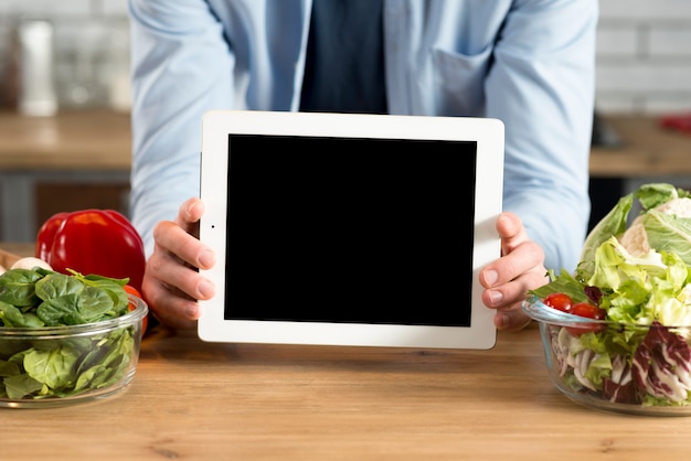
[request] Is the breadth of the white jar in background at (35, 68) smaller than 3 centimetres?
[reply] no
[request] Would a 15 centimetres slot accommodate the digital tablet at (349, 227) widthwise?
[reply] no
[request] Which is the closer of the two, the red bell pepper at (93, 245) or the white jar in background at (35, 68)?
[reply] the red bell pepper
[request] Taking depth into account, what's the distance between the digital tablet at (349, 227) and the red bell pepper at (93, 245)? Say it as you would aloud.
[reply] twenty-seven centimetres
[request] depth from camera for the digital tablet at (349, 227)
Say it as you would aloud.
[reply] one hundred twenty centimetres
